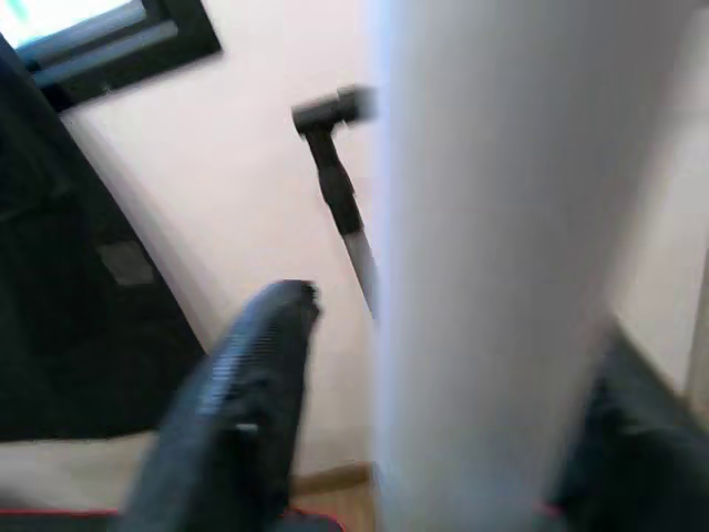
<question>How far is the spot at pixel column 51, row 80 from where the picture was taken? In m, please.</question>
<answer>about 0.490 m</answer>
<question>Compute the depth of the pale pole seen at column 500, row 223 in camera coordinates. In m, please.</question>
<answer>about 0.050 m</answer>
<question>I need to know if the spot at pixel column 180, row 44 is closer than 1 m to the camera. Reply YES or NO.</question>
<answer>YES</answer>
<question>What's the z-distance of the spot at pixel column 634, row 114 from the camera? In m, please.</question>
<answer>about 0.047 m</answer>
<question>Tell me the distance from the camera to the spot at pixel column 145, row 81. In m, please.</question>
<answer>about 0.485 m</answer>
<question>What is the distance between the camera and the spot at pixel column 132, row 83? In m, please.</question>
<answer>about 0.487 m</answer>
